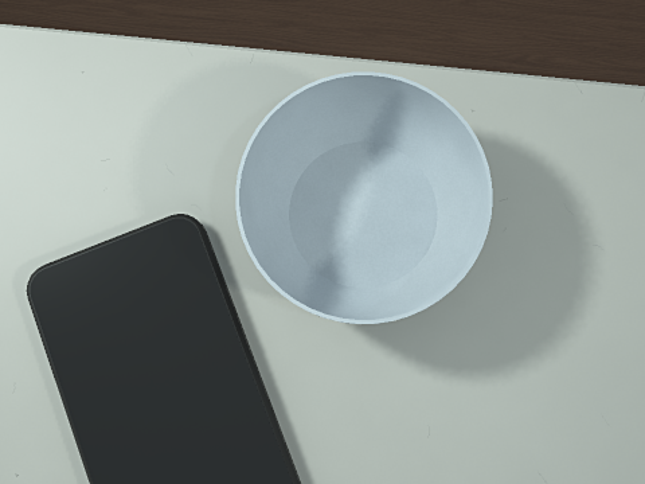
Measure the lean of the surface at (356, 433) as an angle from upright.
90°
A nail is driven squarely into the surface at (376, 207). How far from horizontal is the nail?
90°
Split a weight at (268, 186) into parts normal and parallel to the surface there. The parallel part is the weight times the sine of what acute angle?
59°
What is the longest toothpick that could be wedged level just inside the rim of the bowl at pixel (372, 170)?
3.2 inches
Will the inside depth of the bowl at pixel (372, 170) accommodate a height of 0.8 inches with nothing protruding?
yes
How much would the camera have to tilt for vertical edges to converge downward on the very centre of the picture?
9°
